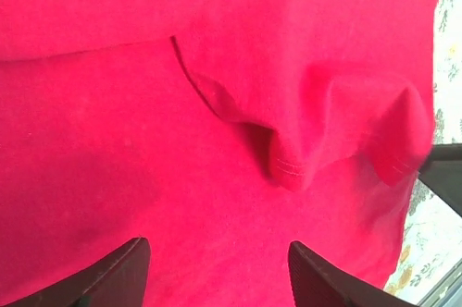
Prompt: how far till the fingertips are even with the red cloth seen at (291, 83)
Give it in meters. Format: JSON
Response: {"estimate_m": 0.085}

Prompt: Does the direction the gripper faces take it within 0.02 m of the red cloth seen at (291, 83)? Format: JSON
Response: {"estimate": false}

